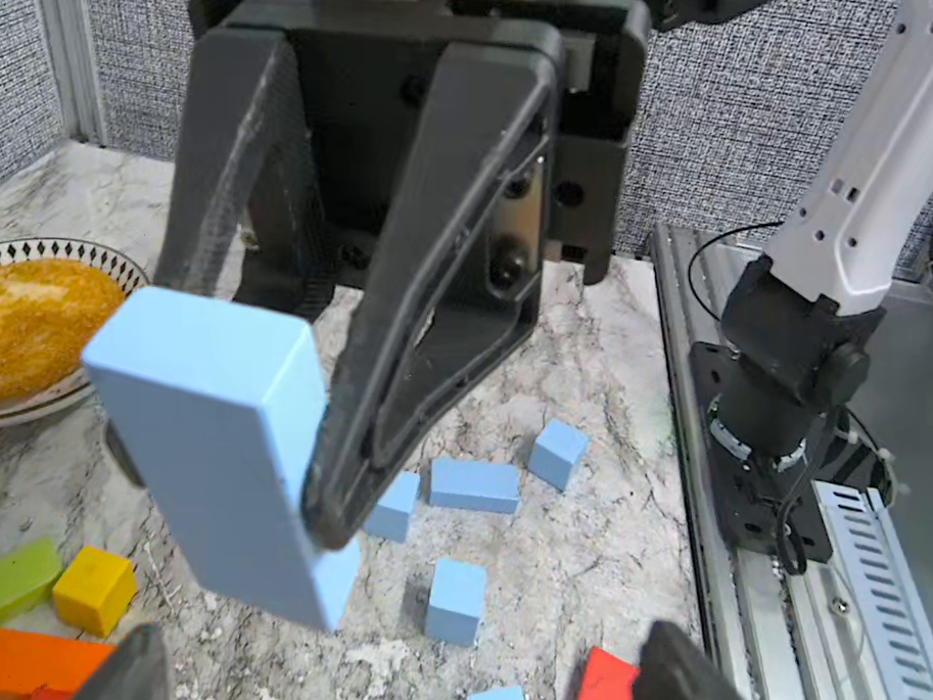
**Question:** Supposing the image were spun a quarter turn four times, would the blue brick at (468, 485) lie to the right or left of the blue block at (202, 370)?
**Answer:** Right

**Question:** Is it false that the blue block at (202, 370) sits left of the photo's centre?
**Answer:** No

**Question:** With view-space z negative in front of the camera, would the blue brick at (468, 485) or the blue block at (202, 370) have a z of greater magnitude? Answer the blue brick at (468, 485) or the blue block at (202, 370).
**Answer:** The blue brick

